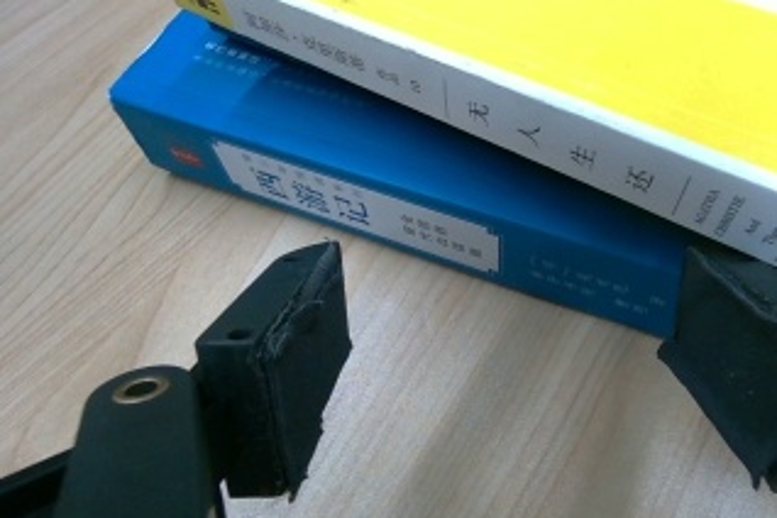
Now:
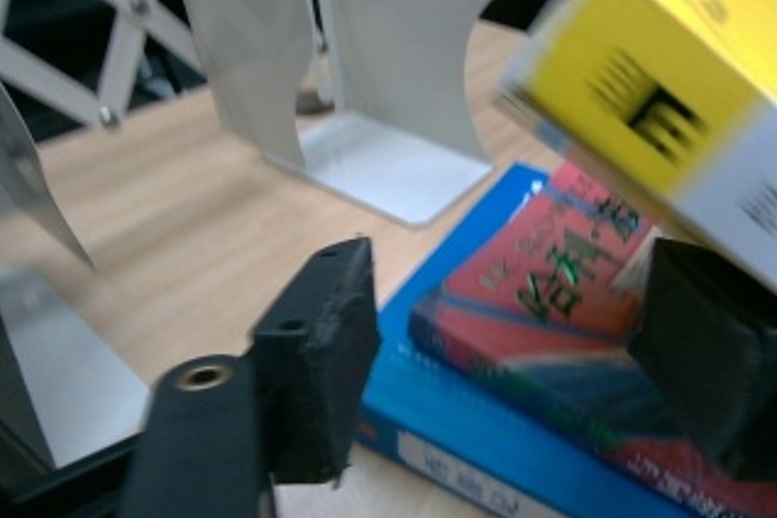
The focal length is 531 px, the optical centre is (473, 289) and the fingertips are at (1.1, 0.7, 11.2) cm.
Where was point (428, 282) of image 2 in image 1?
out of view
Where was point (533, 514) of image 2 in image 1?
[387, 215]
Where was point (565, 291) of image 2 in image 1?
out of view
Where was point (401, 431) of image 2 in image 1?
[214, 143]
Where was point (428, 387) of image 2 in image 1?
[238, 83]
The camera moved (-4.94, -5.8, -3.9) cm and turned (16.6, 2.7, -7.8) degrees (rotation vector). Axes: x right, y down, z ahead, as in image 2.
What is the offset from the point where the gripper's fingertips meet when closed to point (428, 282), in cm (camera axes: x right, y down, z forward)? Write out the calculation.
Match in image 1: out of view, so can't triangulate
Estimated depth ≈ 22.8 cm
Right of the camera = (x - centre x) × depth / focal length = (428 - 473) × 22.8 / 531 = -1.9 cm
Down from the camera = (y - centre y) × depth / focal length = (282 - 289) × 22.8 / 531 = -0.3 cm
From the fingertips = (right, down, depth) - fingertips = (-1.9, -0.3, 22.8) - (1.1, 0.7, 11.2) = (-3.0, -1.0, 11.6) cm
Would the fingertips close on that exact spot? no
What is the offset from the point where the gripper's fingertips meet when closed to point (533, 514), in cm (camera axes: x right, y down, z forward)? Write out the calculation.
Match in image 1: (387, 215)
Lens distortion: small
Corrected for the turn = (387, 215) rotated by (-16.6, -2.7, 7.8) degrees = (362, 357)
Shift in x = 362 - 533 = -171 px
Pixels from centre = 362 - 473 = -111 px
Depth = (focal length × move right - pixels from centre × move ahead) / shift = (531 × (-4.94) - (-111) × (-3.9)) / (-171) = (-2623.14 - 432.9) / (-171) = -3056.04 / (-171) = 17.9 cm
Right of the camera = (x - centre x) × depth / focal length = (533 - 473) × 17.9 / 531 = 2.0 cm
Down from the camera = (y - centre y) × depth / focal length = (514 - 289) × 17.9 / 531 = 7.6 cm
From the fingertips = (right, down, depth) - fingertips = (2.0, 7.6, 17.9) - (1.1, 0.7, 11.2) = (0.9, 6.9, 6.7) cm
Would the fingertips close on that exact spot? no
